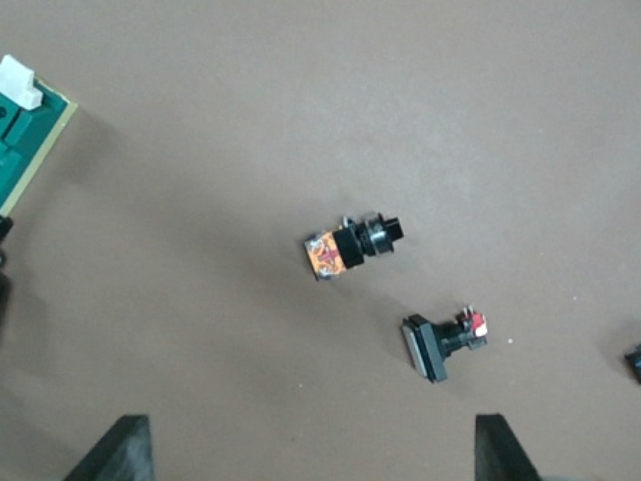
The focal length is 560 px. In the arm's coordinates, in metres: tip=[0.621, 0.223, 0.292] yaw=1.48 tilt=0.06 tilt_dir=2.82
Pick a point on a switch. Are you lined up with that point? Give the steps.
Switch: at (9, 144)
Going straight down, the gripper lands at: (329, 283)
Offset right in the image ~ -0.232 m
Offset up in the image ~ 0.113 m
Image right, in the arm's axes = (cos(yaw), sin(yaw)) = (cos(1.48), sin(1.48)) = (0.091, 0.996)
Image up, in the arm's axes = (-sin(yaw), cos(yaw)) = (-0.996, 0.091)
Move = offset right * image right + offset up * image up = -0.232 * (0.091, 0.996) + 0.113 * (-0.996, 0.091) = (-0.134, -0.221) m
Goal = tip + move = (0.621, 0.223) + (-0.134, -0.221) = (0.487, 0.002) m
Length of the move = sqrt((-0.134)**2 + (-0.221)**2) = 0.258 m
Lined up (within 0.02 m)? 0.258 >= 0.02, so no
